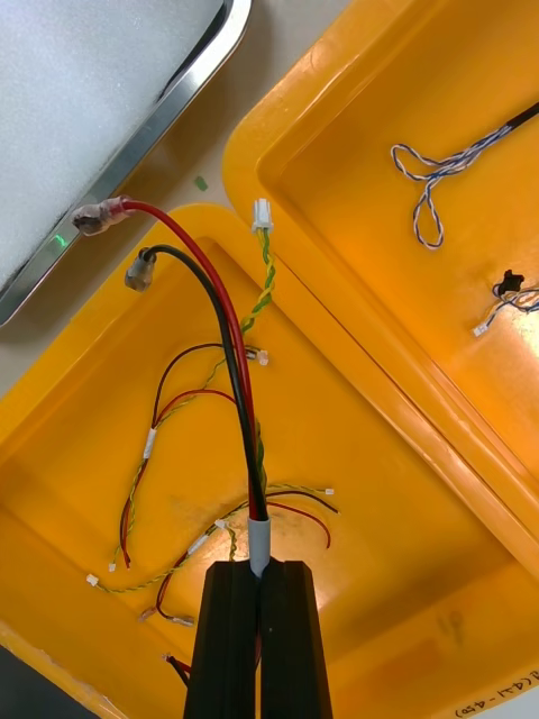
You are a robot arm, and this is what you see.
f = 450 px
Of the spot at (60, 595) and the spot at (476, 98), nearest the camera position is the spot at (476, 98).
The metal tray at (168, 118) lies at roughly 0.211 meters from the camera.
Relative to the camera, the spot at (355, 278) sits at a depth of 0.254 meters.
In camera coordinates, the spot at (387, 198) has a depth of 0.242 meters.
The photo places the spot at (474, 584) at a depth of 0.322 meters.
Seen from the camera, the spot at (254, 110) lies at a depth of 0.176 meters.
